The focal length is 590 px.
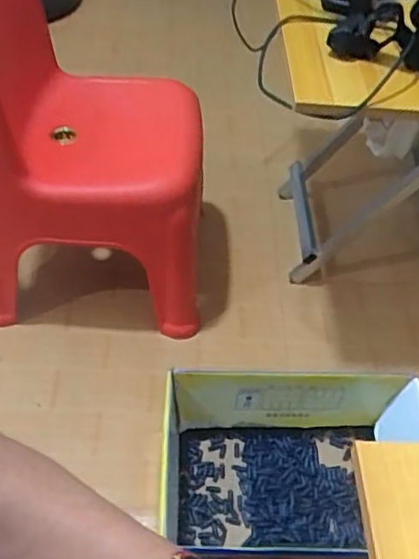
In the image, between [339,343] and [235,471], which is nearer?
[235,471]

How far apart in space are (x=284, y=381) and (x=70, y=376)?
412 millimetres

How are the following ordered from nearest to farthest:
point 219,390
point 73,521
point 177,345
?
point 73,521 < point 219,390 < point 177,345

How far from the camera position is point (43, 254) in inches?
50.12

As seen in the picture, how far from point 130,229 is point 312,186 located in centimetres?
68.8

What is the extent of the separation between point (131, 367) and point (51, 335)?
167 millimetres

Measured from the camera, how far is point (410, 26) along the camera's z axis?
0.808 m

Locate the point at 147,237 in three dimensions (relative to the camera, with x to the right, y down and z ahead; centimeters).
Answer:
(-9.9, -6.5, 95.2)

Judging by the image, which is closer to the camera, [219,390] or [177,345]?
[219,390]

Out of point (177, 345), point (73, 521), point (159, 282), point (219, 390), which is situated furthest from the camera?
point (177, 345)

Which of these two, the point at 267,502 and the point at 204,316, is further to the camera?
the point at 204,316

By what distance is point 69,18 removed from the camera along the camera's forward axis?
2.082m

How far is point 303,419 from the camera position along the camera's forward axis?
96.0 cm

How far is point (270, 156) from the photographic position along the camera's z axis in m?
1.552

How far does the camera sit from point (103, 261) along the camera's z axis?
4.225 feet

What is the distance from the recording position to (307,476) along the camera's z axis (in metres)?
0.945

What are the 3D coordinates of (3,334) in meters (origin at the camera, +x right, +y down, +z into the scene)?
(-0.388, 0.104, 1.095)

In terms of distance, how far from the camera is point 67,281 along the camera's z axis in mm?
1322

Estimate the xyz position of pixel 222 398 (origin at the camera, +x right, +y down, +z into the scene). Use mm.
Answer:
(20, 184, 905)

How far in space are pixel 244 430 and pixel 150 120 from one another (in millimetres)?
594

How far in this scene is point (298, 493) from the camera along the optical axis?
36.29 inches

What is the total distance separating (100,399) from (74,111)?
51.3 cm

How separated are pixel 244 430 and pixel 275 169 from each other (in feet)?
2.511
